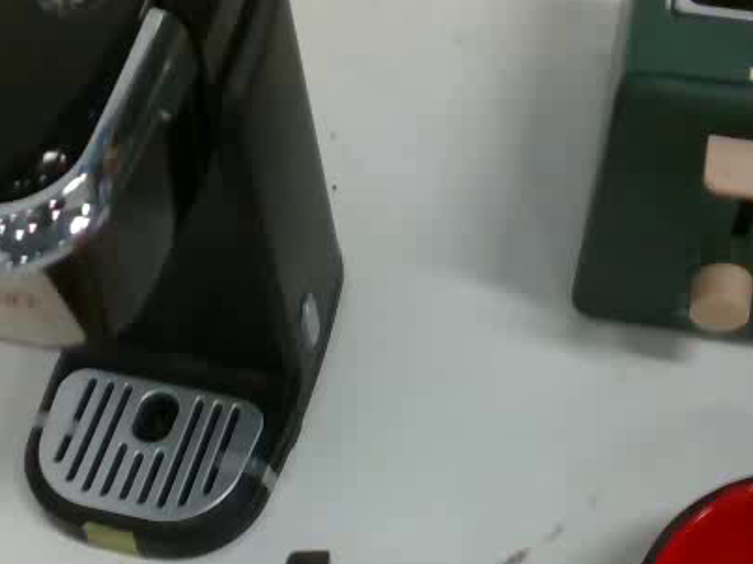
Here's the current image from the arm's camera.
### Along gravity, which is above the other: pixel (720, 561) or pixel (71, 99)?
Pixel (71, 99).

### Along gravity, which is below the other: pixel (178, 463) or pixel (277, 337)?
Pixel (178, 463).

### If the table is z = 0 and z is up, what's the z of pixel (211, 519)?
0.9 in.

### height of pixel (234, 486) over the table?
1.1 in.

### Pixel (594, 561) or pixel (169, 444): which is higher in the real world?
Pixel (169, 444).

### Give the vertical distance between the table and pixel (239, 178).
6.5 in.

